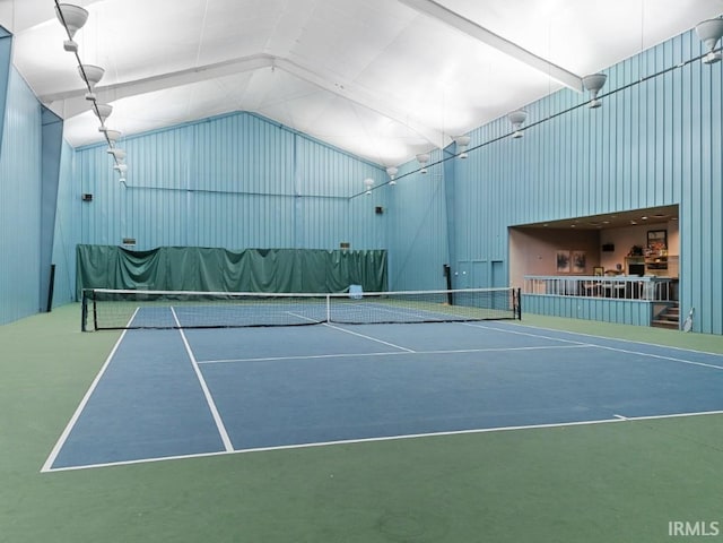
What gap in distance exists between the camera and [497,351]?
394 inches

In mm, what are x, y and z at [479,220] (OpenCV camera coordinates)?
(4740, -2064, 23141)

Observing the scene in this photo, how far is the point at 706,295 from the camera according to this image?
13.8 metres

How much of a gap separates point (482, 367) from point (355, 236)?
23.2 metres

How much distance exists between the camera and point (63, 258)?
77.5ft

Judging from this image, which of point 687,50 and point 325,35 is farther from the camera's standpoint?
point 325,35

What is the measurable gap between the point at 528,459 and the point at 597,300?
47.5ft

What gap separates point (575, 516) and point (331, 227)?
91.6ft

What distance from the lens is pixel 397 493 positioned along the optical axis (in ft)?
11.6

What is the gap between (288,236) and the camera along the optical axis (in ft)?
98.0

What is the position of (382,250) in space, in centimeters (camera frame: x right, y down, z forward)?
(114, -114, 3152)

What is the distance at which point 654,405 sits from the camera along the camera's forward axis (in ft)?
19.4

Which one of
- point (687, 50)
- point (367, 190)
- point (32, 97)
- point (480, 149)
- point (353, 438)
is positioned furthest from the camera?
point (367, 190)

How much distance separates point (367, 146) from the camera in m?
28.9

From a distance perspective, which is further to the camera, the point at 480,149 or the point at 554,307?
the point at 480,149

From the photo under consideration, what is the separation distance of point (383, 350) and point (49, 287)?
1436 centimetres

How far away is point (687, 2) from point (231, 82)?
16.8 meters

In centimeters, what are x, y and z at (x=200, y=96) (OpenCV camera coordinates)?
(-677, -734, 2425)

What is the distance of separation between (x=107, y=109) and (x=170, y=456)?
1351 centimetres

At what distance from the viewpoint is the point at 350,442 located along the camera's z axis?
15.0 ft

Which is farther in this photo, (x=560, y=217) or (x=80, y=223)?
(x=80, y=223)

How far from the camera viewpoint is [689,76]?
1415 centimetres

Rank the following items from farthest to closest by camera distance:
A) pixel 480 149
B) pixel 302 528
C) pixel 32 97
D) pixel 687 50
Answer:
pixel 480 149, pixel 32 97, pixel 687 50, pixel 302 528
